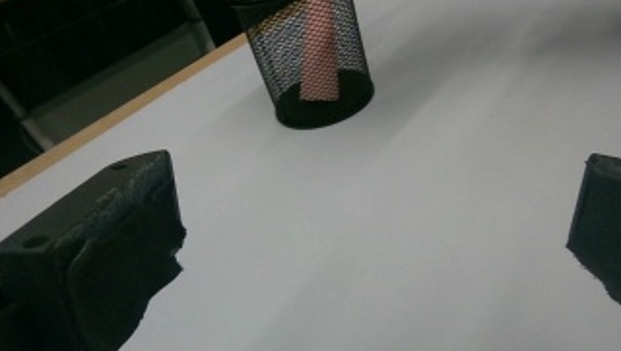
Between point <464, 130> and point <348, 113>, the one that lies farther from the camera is point <348, 113>.
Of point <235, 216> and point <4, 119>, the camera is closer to point <235, 216>.
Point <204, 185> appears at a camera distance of 30.8 centimeters.
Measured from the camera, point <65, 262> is 6.4 centimeters away.
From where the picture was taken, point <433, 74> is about 33.6 centimeters away.
